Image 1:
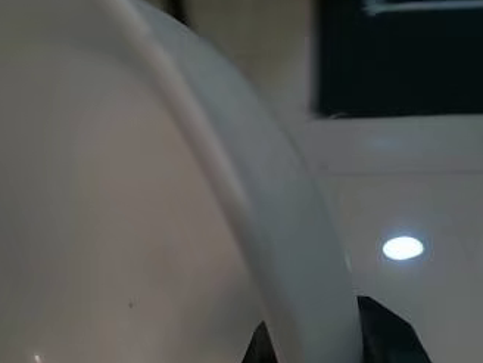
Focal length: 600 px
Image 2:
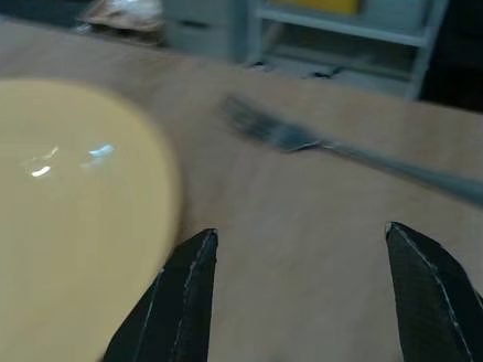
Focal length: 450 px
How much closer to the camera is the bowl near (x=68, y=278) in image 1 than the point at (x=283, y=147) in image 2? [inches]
4.1 in.
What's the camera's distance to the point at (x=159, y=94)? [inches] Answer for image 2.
~11.5 in.
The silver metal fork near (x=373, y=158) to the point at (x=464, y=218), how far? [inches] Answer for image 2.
~2.2 in.
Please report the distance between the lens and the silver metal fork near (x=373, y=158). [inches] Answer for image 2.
~9.6 in.
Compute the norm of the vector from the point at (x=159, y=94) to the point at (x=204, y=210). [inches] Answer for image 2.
~4.1 in.
